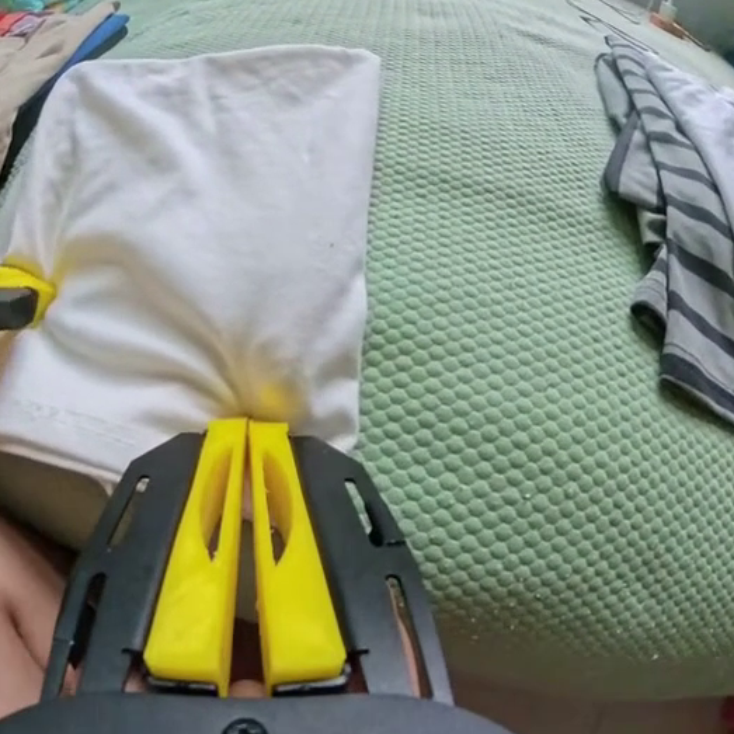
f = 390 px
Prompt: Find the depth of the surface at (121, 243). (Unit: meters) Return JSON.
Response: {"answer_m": 0.164}

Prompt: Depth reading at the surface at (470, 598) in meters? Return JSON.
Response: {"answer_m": 0.135}

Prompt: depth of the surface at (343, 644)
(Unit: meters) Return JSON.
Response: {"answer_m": 0.056}

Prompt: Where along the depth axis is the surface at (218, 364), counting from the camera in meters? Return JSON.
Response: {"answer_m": 0.153}

